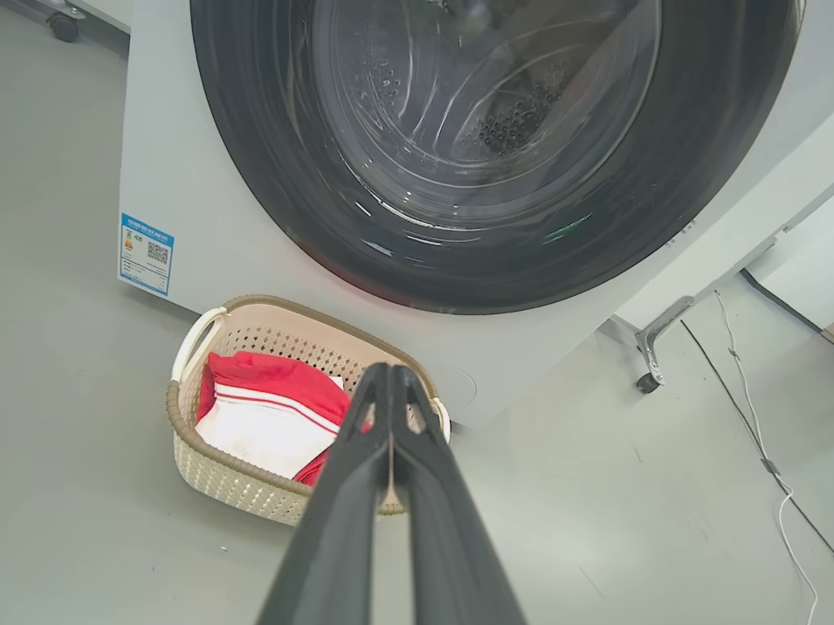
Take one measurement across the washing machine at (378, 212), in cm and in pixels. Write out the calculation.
Actual size: about 60.6 cm
Opposite edges: (120, 212), (697, 212)
Apparent size = 697 - 120 = 577 px
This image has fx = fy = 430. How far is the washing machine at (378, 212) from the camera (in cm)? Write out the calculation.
Depth = focal length * actual size / apparent size = 430 * 60.6 / 577 = 45.2 cm
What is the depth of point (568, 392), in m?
0.971
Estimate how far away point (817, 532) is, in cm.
112.8
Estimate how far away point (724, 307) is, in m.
2.219
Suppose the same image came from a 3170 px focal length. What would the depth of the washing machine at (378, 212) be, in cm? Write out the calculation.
Depth = focal length * actual size / apparent size = 3170 * 60.6 / 577 = 332.9 cm
